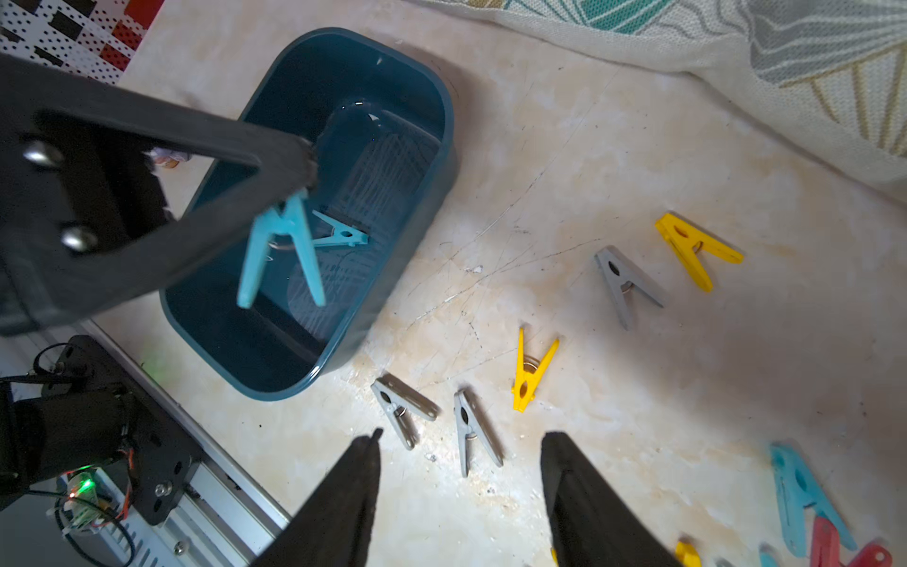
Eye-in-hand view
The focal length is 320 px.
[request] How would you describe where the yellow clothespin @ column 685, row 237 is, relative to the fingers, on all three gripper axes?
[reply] 16 cm to the right, 1 cm up, 15 cm forward
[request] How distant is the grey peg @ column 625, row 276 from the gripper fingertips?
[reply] ~18 cm
